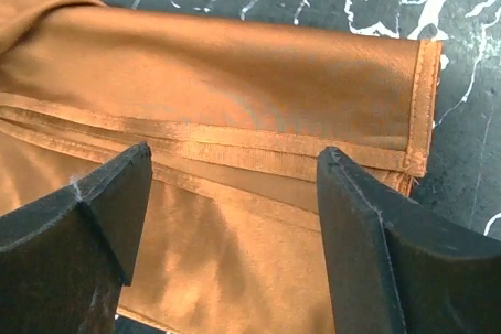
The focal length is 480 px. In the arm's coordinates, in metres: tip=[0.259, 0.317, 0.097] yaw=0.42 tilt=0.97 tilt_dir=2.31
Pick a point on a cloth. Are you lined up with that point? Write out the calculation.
Cloth: at (89, 77)
Where the gripper would land, going straight down: (302, 142)
Offset right in the image ≈ -0.117 m
Offset up in the image ≈ 0.032 m
Image right, in the arm's axes = (cos(yaw), sin(yaw)) = (cos(0.42), sin(0.42)) = (0.913, 0.408)
Image up, in the arm's axes = (-sin(yaw), cos(yaw)) = (-0.408, 0.913)
Move = offset right × image right + offset up × image up = -0.117 × (0.913, 0.408) + 0.032 × (-0.408, 0.913) = (-0.120, -0.019) m
Target = tip + move = (0.259, 0.317) + (-0.120, -0.019) = (0.139, 0.298) m
Length of the move = √((-0.120)² + (-0.019)²) = 0.121 m
Lined up (within 0.02 m)? 0.121 ≥ 0.02, so no
